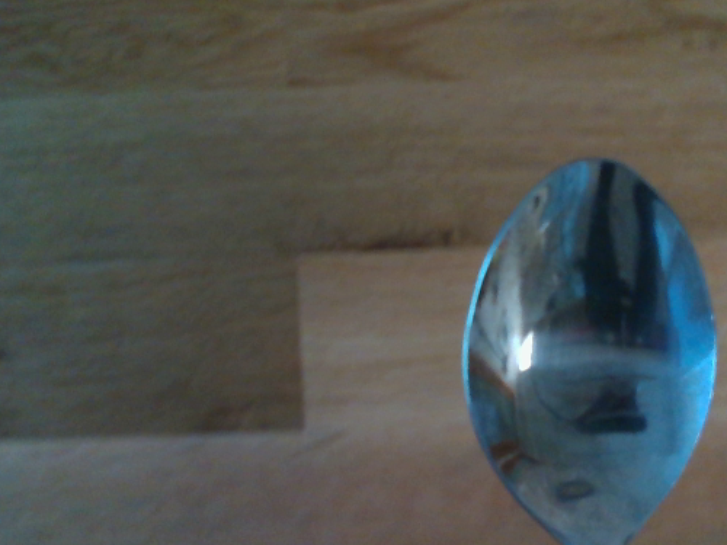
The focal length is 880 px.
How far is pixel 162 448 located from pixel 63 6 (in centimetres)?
12.2

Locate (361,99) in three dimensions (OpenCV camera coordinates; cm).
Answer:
(-0.1, -4.5, 23.3)

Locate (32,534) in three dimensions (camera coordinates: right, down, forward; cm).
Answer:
(-8.1, 6.5, 22.2)

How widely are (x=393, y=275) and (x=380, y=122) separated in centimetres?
4.1

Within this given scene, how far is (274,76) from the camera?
0.773ft

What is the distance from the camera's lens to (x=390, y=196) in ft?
0.748

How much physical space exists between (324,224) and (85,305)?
2.55 inches

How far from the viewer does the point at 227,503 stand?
220 millimetres

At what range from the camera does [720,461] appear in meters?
0.210

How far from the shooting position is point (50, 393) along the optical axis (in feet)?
0.745

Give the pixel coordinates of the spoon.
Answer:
(589, 353)

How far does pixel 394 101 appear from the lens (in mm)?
232

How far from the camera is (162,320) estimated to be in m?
0.228

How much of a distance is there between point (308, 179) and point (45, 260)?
0.071m

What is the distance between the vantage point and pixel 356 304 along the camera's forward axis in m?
0.224
